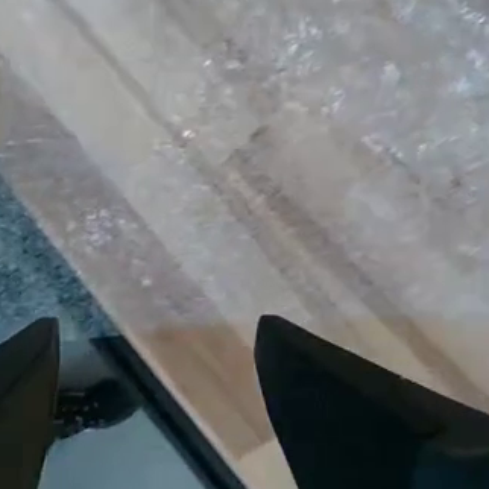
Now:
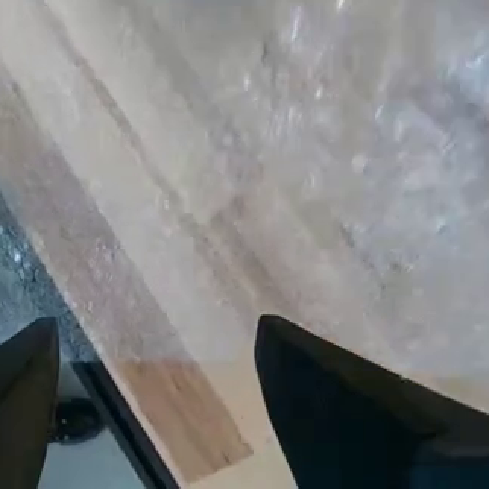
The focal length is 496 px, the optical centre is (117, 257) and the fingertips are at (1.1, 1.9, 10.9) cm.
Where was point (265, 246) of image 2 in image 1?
[292, 180]
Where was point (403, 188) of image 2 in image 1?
[448, 96]
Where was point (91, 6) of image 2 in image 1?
out of view
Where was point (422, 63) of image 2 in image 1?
out of view
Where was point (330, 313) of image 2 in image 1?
[378, 247]
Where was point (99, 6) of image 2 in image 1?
out of view
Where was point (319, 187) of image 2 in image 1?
[346, 108]
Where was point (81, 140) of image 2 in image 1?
[66, 87]
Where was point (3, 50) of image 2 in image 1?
out of view
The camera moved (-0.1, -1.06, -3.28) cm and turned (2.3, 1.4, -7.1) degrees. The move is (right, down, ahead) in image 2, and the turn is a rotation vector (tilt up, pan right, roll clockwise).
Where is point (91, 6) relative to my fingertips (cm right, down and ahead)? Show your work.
Same point in image 1: out of view, so can't triangulate
Estimated depth ≈ 28.1 cm
Right of the camera = (x - centre x) × depth / focal length = (91 - 117) × 28.1 / 496 = -1.5 cm
Down from the camera = (y - centre y) × depth / focal length = (6 - 257) × 28.1 / 496 = -14.2 cm
From the fingertips = (right, down, depth) - fingertips = (-1.5, -14.2, 28.1) - (1.1, 1.9, 10.9) = (-2.6, -16.1, 17.2) cm
Between the fingers? no
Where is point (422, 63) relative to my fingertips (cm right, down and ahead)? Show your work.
Same point in image 1: out of view, so can't triangulate
Estimated depth ≈ 21.8 cm
Right of the camera ≈ 13.6 cm
Down from the camera ≈ -8.7 cm
From the fingertips = (right, down, depth) - fingertips = (13.6, -8.7, 21.8) - (1.1, 1.9, 10.9) = (12.5, -10.6, 10.9) cm
Between the fingers? no
